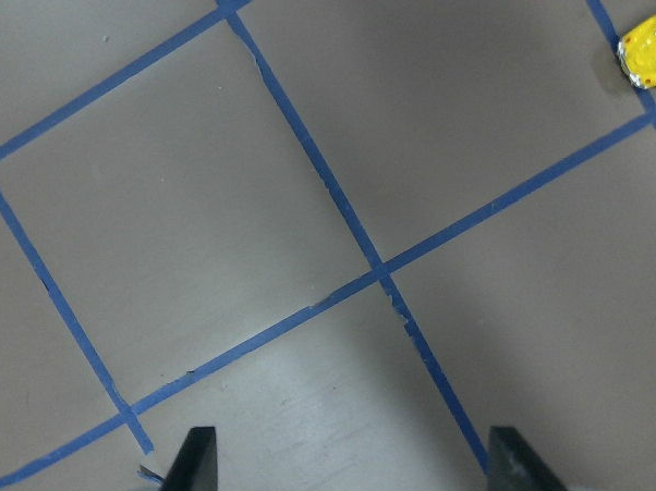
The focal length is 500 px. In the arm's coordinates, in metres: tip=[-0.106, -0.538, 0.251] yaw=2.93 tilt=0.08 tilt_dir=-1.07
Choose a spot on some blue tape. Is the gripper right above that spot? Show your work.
Blue tape: pixel (17, 231)
Going straight down, the gripper lands at: (341, 318)
Error right in the image ≈ -0.266 m
Error up in the image ≈ 0.074 m
Image right, in the arm's axes = (cos(yaw), sin(yaw)) = (cos(2.93), sin(2.93)) = (-0.978, 0.210)
Image up, in the arm's axes = (-sin(yaw), cos(yaw)) = (-0.210, -0.978)
Move = error right × image right + error up × image up = -0.266 × (-0.978, 0.210) + 0.074 × (-0.210, -0.978) = (0.245, -0.128) m
Target = tip + move = (-0.106, -0.538) + (0.245, -0.128) = (0.139, -0.666) m
Length of the move = √(0.245² + (-0.128)²) = 0.276 m
Lined up (within 0.02 m)? 0.276 ≥ 0.02, so no
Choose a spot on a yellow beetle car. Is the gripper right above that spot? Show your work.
Yellow beetle car: pixel (638, 44)
Going straight down, the gripper lands at: (341, 318)
Error right in the image ≈ 0.226 m
Error up in the image ≈ 0.211 m
Image right, in the arm's axes = (cos(yaw), sin(yaw)) = (cos(2.93), sin(2.93)) = (-0.978, 0.210)
Image up, in the arm's axes = (-sin(yaw), cos(yaw)) = (-0.210, -0.978)
Move = error right × image right + error up × image up = 0.226 × (-0.978, 0.210) + 0.211 × (-0.210, -0.978) = (-0.265, -0.159) m
Target = tip + move = (-0.106, -0.538) + (-0.265, -0.159) = (-0.371, -0.697) m
Length of the move = √((-0.265)² + (-0.159)²) = 0.309 m
Lined up (within 0.02 m)? 0.309 ≥ 0.02, so no
